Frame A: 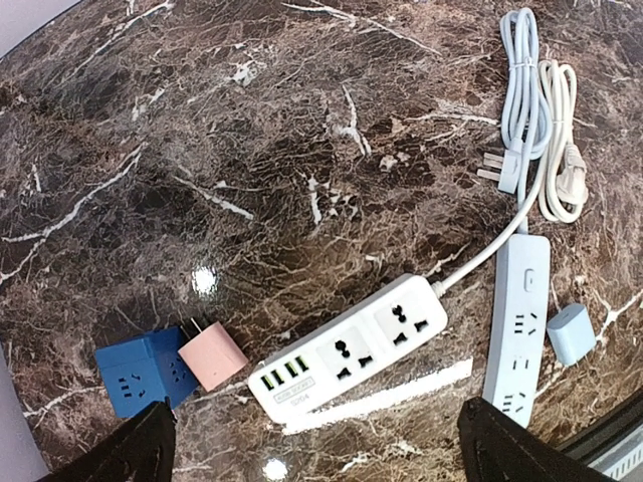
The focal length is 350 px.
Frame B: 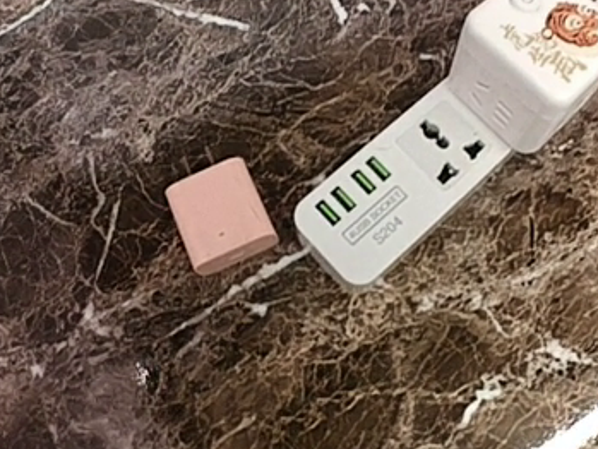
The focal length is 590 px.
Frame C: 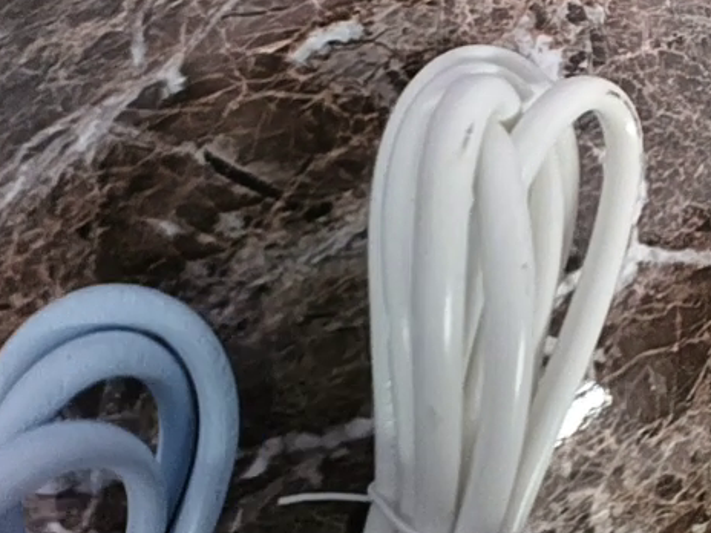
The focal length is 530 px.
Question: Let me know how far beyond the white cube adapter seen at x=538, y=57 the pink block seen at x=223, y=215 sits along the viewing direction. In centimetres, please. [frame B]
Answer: The depth offset of the pink block seen at x=223, y=215 relative to the white cube adapter seen at x=538, y=57 is 6.0 cm.

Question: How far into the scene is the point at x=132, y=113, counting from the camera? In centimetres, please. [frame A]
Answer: The photo places the point at x=132, y=113 at a depth of 30.0 cm.

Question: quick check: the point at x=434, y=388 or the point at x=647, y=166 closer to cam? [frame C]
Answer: Between the point at x=434, y=388 and the point at x=647, y=166, the one more in the foreground is the point at x=434, y=388.

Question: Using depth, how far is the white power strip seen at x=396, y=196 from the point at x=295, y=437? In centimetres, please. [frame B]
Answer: As the crow flies, the white power strip seen at x=396, y=196 to the point at x=295, y=437 is 12.4 cm.

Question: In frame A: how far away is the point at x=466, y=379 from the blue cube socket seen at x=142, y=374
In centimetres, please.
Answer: The actual distance between the blue cube socket seen at x=142, y=374 and the point at x=466, y=379 is close to 26.8 cm.

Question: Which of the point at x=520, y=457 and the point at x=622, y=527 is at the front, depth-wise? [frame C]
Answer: Between the point at x=520, y=457 and the point at x=622, y=527, the one more in the foreground is the point at x=520, y=457.

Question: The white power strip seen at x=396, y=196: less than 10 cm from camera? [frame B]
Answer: No

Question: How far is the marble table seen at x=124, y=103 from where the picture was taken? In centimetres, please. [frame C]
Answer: The marble table seen at x=124, y=103 is at a depth of 9.3 cm.

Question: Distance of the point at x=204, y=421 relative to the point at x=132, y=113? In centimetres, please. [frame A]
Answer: The Euclidean distance from the point at x=132, y=113 to the point at x=204, y=421 measures 30.6 cm.

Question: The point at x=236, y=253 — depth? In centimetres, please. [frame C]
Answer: The point at x=236, y=253 is at a depth of 9.7 cm.

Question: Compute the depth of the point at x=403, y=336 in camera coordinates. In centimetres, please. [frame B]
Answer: From the lens, the point at x=403, y=336 is about 27.9 cm away.

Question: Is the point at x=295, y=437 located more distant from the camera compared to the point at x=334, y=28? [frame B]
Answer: No

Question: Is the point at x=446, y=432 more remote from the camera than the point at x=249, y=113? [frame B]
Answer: No

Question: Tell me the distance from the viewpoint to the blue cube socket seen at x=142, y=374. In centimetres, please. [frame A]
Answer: Along the camera's viewing axis, the blue cube socket seen at x=142, y=374 is 22.2 cm out.

